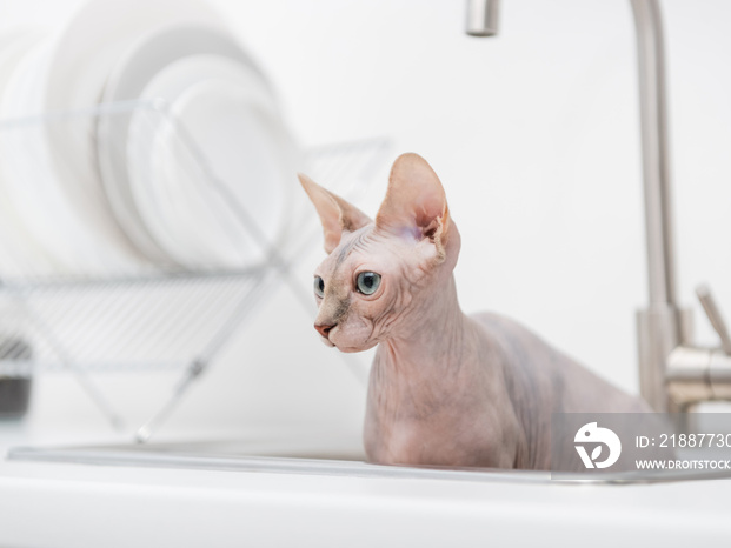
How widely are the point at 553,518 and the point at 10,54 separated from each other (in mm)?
1087

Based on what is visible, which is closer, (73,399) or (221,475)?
(221,475)

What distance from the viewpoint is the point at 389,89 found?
4.04 feet

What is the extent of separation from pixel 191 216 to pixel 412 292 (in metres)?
0.60

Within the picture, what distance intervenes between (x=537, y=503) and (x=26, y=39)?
3.61 feet

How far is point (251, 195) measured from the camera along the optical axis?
3.81 feet

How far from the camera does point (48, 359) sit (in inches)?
58.8

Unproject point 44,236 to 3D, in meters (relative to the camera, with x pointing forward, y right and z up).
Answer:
(1.17, -0.40, 0.05)

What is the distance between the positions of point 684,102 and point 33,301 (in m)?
1.02

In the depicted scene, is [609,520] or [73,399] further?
[73,399]

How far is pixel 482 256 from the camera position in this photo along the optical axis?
995 millimetres

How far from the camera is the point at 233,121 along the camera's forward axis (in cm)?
116

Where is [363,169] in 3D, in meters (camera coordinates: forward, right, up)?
(1.28, 0.00, 0.14)

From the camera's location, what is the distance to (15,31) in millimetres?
1299

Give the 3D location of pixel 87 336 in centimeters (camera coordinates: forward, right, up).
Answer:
(152, -45, -10)

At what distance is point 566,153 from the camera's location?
1.09 meters

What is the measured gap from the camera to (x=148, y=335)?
1330 mm

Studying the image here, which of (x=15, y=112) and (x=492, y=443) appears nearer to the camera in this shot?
(x=492, y=443)

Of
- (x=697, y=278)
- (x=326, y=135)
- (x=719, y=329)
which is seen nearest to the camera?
(x=719, y=329)

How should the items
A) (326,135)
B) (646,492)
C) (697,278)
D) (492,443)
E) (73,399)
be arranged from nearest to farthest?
(646,492) < (492,443) < (697,278) < (326,135) < (73,399)

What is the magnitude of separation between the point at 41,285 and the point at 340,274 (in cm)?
82

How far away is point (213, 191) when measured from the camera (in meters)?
1.11

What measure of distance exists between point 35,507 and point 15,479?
36mm
